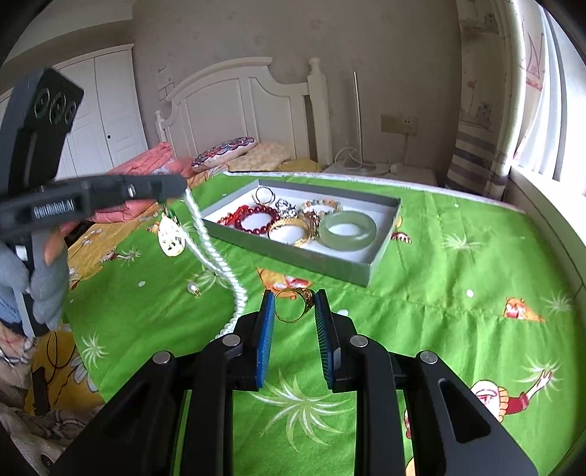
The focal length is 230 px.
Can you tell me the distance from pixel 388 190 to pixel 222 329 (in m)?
0.380

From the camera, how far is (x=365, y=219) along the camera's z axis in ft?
0.994

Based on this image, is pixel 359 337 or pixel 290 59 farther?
pixel 290 59

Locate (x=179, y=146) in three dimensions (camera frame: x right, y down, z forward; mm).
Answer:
(-942, -763, 1629)

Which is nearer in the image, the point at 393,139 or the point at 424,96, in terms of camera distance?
the point at 424,96

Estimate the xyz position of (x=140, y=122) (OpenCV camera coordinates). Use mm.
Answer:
(-1574, -1209, 1753)

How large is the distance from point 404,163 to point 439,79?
0.470 metres

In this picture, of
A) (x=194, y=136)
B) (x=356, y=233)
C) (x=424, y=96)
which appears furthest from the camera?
(x=194, y=136)

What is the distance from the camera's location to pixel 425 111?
79.2 cm

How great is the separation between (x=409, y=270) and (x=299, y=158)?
3.560 feet

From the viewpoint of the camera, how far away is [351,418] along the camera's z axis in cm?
12.2

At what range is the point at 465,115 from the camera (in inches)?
20.67

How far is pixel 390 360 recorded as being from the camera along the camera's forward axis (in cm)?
6.2

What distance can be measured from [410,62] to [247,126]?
98.1cm

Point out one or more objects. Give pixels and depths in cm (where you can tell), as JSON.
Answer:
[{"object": "green cloth", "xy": [459, 264], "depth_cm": 22.6}, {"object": "gold bangle", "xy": [292, 230]}, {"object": "jade bangle", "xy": [348, 230]}, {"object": "grey tray", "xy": [300, 258], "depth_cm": 25.8}, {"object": "white pearl necklace", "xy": [213, 258]}, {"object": "loose pearl earring", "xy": [192, 288], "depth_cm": 24.7}]

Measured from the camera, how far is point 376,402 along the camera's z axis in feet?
0.151

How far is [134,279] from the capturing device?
28.6 cm

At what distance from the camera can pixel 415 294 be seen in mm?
205
